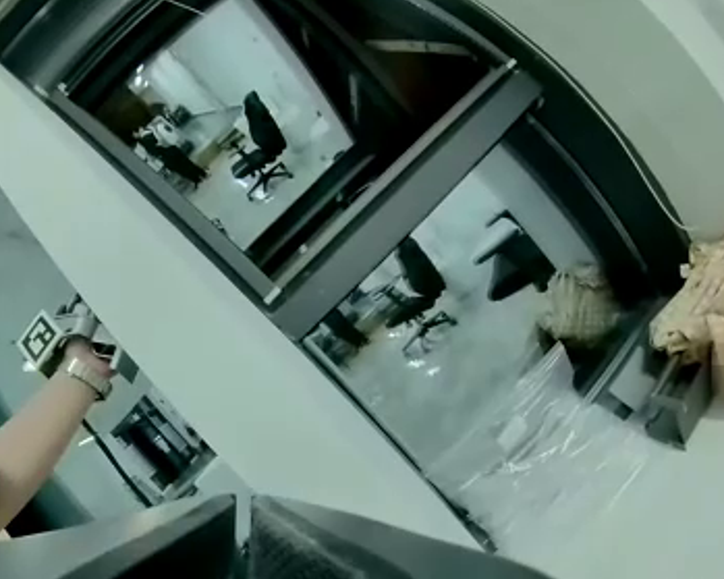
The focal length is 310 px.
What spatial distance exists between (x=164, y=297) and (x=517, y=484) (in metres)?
0.600

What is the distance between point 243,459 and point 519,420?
53.4 cm

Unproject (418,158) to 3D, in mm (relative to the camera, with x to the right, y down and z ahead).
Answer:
(98, -214, 530)

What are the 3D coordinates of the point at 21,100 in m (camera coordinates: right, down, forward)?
(-0.360, -0.253, 0.202)

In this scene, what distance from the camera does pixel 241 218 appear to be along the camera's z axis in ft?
11.246

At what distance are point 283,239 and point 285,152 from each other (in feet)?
9.334

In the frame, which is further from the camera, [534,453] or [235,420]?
[534,453]

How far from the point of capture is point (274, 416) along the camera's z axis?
0.205 metres

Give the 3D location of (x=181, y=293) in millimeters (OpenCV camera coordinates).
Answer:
(-132, 0, 205)

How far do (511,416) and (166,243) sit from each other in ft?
2.013

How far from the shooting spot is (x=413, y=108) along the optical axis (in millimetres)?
838

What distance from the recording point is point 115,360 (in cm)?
30.5

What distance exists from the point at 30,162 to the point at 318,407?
37.5cm

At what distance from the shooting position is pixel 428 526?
22.2 centimetres

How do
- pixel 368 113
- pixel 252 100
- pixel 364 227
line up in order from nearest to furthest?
pixel 364 227 < pixel 368 113 < pixel 252 100

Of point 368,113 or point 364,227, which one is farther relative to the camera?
point 368,113

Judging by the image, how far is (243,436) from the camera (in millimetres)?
200

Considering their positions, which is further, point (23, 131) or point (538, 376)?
point (538, 376)

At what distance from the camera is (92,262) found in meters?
0.197

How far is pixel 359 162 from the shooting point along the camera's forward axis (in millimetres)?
1166

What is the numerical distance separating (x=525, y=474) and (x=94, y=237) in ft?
2.256

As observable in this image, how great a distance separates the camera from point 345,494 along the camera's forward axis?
20.6cm

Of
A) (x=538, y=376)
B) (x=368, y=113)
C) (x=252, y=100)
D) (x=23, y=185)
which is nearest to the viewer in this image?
(x=23, y=185)
